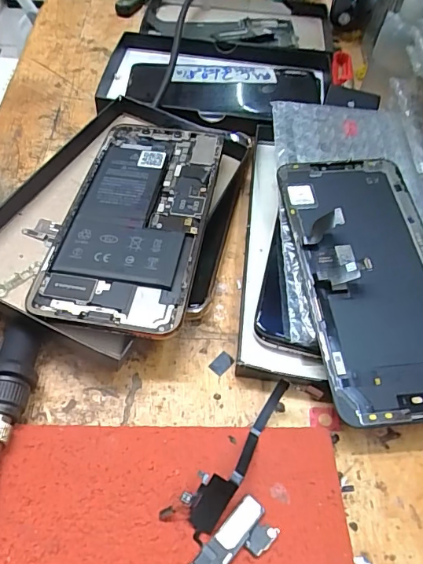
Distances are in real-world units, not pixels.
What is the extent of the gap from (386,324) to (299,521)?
98 millimetres

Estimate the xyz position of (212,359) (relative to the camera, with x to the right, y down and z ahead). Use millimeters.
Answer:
(0, 40, 233)

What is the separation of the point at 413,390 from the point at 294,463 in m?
0.063

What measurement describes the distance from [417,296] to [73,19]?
0.390 meters

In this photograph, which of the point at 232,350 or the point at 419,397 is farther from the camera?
the point at 232,350

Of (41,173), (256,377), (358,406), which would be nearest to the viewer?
(358,406)

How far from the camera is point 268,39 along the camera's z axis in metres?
0.385

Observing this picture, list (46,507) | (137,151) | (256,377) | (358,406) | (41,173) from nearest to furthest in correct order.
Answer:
(46,507) → (358,406) → (256,377) → (41,173) → (137,151)

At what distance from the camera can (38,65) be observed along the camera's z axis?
1.236 ft

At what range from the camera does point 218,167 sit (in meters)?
0.276

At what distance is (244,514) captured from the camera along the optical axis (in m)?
0.185

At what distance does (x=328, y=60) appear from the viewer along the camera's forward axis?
0.369 meters

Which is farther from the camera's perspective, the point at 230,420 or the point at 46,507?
the point at 230,420

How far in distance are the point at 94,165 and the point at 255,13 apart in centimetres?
24.3

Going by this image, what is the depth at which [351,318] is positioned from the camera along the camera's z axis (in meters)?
0.222

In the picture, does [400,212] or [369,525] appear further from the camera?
[400,212]

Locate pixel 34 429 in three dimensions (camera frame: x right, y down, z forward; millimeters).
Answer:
(-81, 67, 200)

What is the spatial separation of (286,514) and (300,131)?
21.5cm

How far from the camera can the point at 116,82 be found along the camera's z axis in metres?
0.371

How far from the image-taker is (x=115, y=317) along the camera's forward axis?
0.683 ft

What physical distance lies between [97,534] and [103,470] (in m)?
0.024

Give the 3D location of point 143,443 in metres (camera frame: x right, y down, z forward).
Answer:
(-0.031, 0.073, 0.201)

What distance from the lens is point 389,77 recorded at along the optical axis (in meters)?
0.311
